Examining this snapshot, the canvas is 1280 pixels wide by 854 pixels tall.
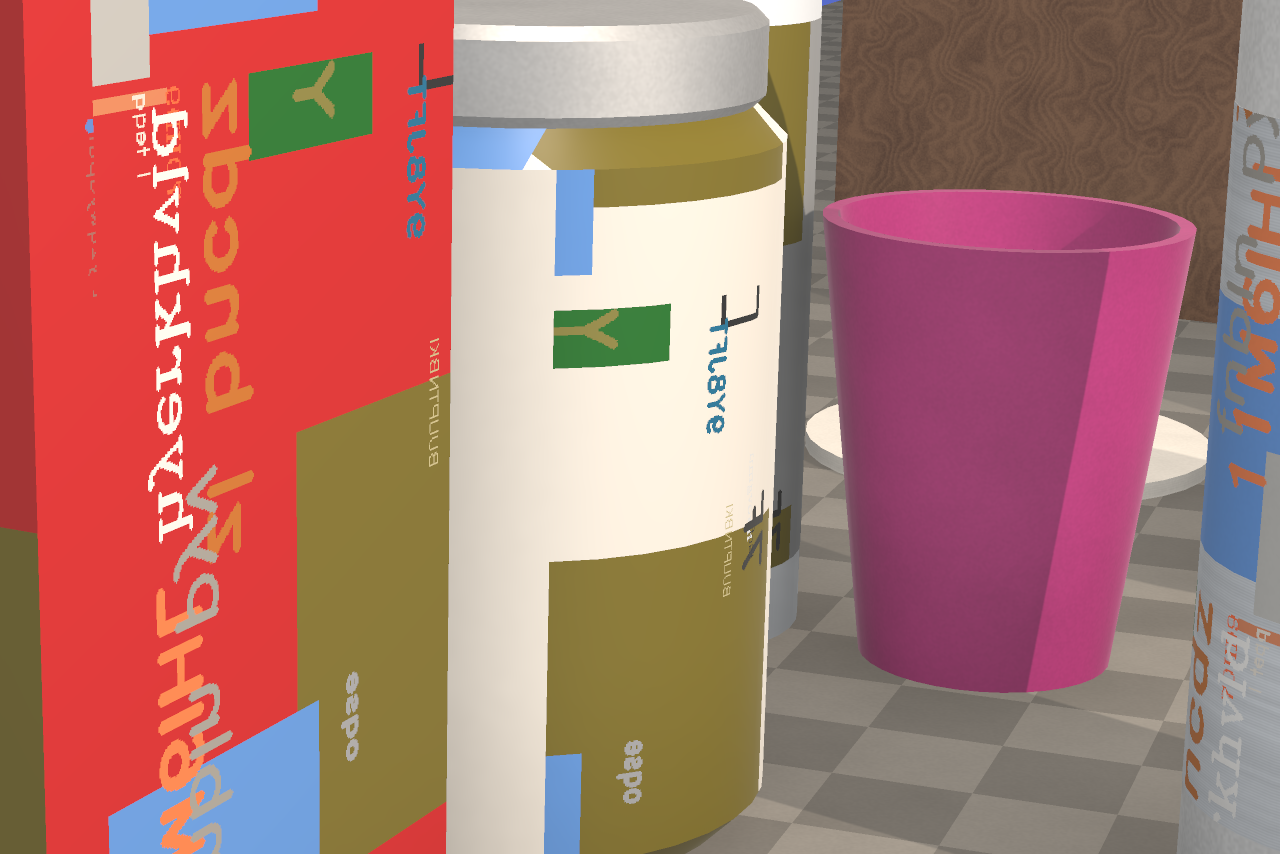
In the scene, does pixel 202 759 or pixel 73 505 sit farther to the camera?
pixel 202 759

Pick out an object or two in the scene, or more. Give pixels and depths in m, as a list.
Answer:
- cup (997, 422): 0.507 m

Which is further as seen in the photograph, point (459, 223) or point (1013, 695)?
point (1013, 695)

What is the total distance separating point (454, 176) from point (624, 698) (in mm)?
84

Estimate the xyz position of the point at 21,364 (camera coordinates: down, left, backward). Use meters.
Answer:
(-0.007, 0.065, -0.291)

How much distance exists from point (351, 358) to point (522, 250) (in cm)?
5.8

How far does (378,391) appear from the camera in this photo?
35.6 cm

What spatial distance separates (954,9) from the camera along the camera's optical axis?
889 millimetres

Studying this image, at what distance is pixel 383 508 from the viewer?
1.186 feet

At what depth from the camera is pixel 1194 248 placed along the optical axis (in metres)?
0.869

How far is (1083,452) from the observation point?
20.13 inches

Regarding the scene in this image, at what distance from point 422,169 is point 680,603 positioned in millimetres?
95

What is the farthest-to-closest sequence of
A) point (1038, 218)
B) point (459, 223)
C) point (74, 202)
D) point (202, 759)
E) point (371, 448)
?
point (1038, 218) > point (459, 223) > point (371, 448) > point (202, 759) > point (74, 202)

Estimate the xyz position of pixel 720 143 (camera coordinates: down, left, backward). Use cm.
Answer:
(-4.2, -1.2, -41.4)

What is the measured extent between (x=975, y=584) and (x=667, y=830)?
110mm

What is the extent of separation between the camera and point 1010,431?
50.7 centimetres

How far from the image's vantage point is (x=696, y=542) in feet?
1.391

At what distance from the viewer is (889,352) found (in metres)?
0.512
